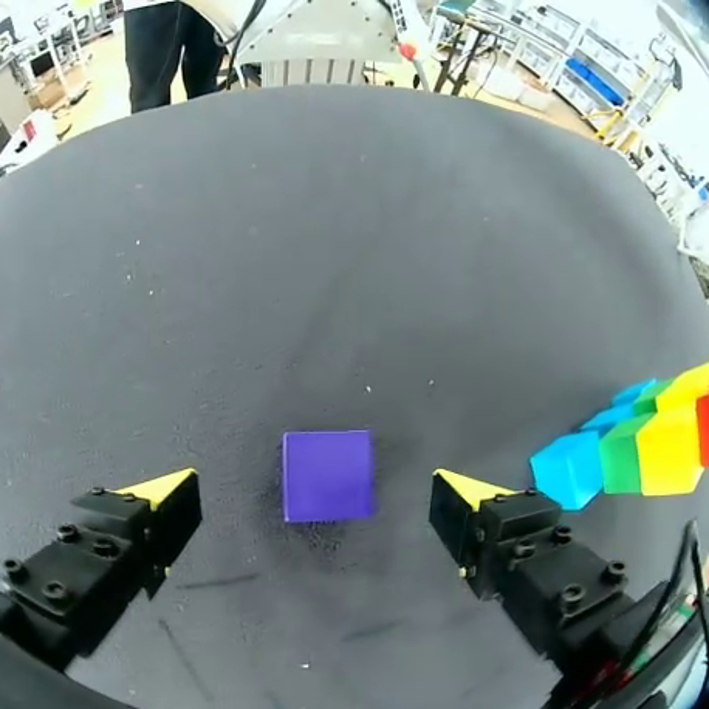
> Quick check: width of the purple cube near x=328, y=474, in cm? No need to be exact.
Something like 3 cm.
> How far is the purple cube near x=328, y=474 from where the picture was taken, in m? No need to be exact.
Its depth is about 0.10 m.
